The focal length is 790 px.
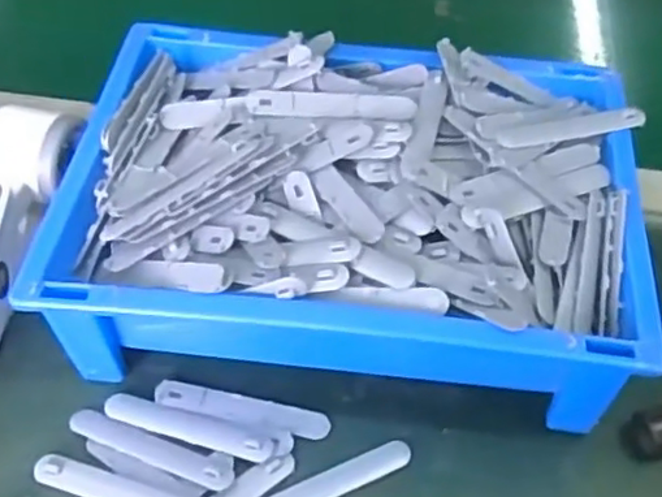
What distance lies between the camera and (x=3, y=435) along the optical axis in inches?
16.81

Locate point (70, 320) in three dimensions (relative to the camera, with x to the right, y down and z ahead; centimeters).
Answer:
(-12.8, 3.5, 39.6)

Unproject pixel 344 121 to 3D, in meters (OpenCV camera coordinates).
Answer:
(0.007, -0.070, 0.433)

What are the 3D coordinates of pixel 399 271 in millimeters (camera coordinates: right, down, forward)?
(34, 11, 387)

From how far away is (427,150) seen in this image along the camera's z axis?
0.428 metres

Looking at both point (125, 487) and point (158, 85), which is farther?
point (158, 85)

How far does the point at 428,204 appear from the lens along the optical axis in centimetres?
40.9

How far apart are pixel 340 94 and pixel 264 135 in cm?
5.4

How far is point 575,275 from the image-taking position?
40.4 centimetres

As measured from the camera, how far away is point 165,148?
1.430 ft

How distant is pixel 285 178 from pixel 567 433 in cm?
20.4

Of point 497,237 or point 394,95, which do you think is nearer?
point 497,237

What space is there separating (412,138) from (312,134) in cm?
5.5

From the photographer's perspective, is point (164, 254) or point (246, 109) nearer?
point (164, 254)

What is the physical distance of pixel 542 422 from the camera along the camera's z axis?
0.427 m

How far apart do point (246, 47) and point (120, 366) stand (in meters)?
0.208

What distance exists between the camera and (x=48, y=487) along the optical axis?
0.406 metres

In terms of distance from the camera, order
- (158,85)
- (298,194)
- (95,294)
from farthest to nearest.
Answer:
1. (158,85)
2. (298,194)
3. (95,294)

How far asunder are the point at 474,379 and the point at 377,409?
2.23 inches

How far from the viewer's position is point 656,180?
0.529m

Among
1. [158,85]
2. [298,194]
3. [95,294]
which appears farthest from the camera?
[158,85]

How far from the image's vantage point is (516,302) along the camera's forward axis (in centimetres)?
37.8

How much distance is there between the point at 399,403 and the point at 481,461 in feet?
0.177
